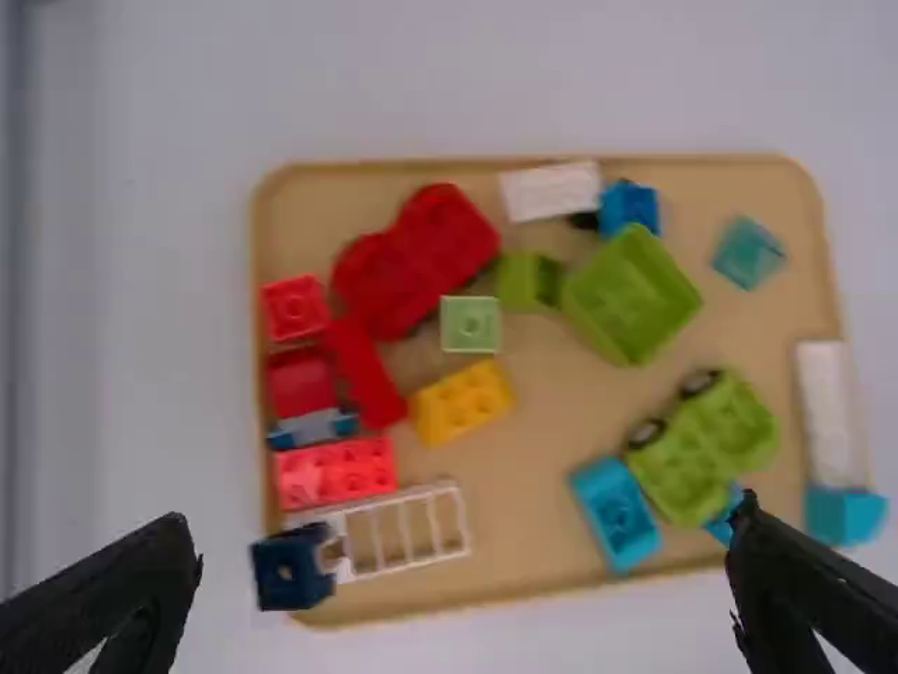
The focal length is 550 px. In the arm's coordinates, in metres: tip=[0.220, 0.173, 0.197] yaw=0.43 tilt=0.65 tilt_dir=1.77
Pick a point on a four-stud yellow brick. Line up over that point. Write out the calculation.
Four-stud yellow brick: pixel (472, 396)
Where the gripper would land: (395, 469)
Offset right in the picture ~ 0.043 m
Offset up in the picture ~ 0.040 m
Picture right, in the arm's axes = (cos(yaw), sin(yaw)) = (cos(0.43), sin(0.43)) = (0.909, 0.417)
Picture up, in the arm's axes = (-sin(yaw), cos(yaw)) = (-0.417, 0.909)
Move = offset right * picture right + offset up * picture up = 0.043 * (0.909, 0.417) + 0.040 * (-0.417, 0.909) = (0.022, 0.054) m
Goal = tip + move = (0.220, 0.173) + (0.022, 0.054) = (0.242, 0.227) m
Distance to move = sqrt(0.022**2 + 0.054**2) = 0.058 m
Lined up before the move (within 0.02 m)? 0.058 >= 0.02, so no
